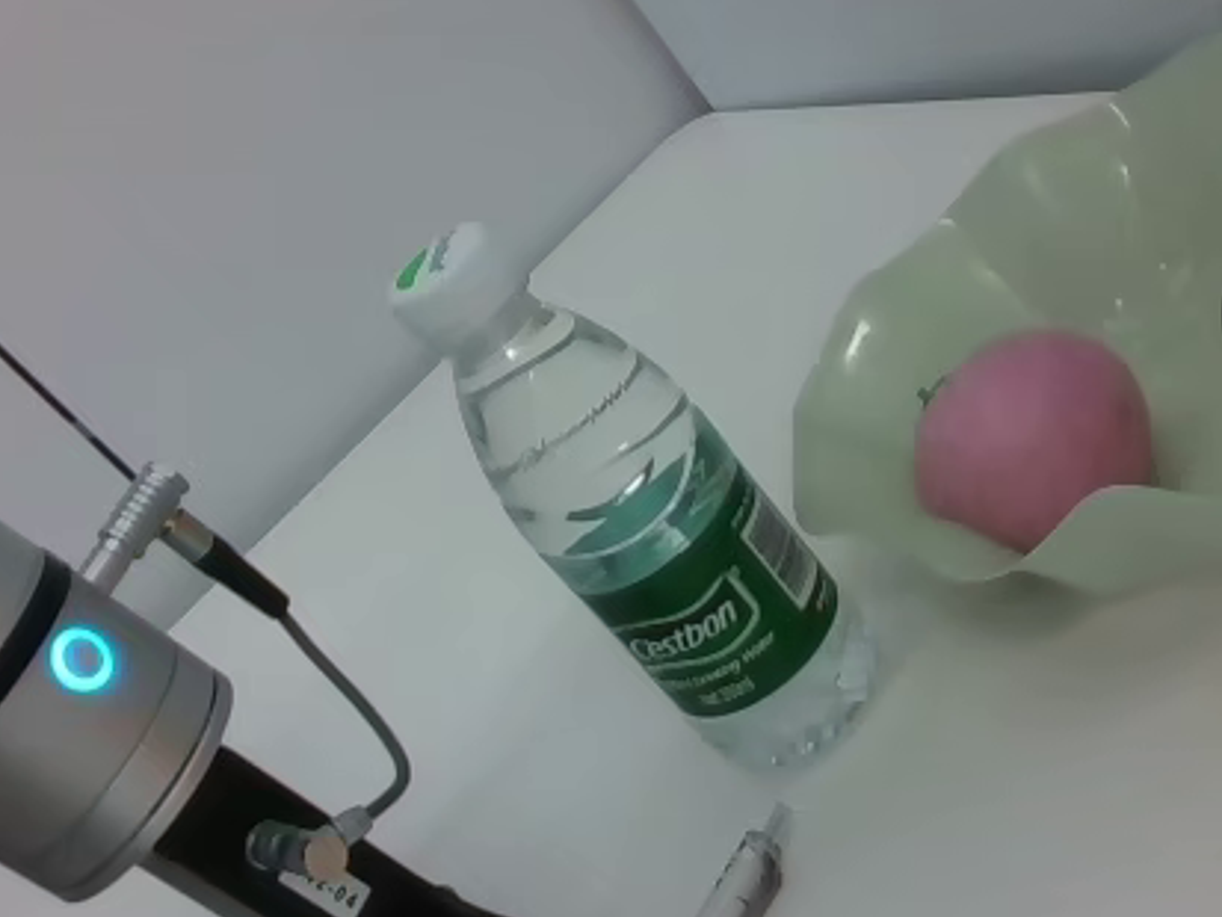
**Question:** Drag the peach at pixel (1028,433) horizontally toward the nearest side edge of the frame. Which of its sides is at the front, right or left?
**Answer:** right

**Question:** Which way would a fan aimed from the peach at pixel (1028,433) at the upright bottle at pixel (646,528) push the air, left or right as seen by the camera?
**Answer:** left

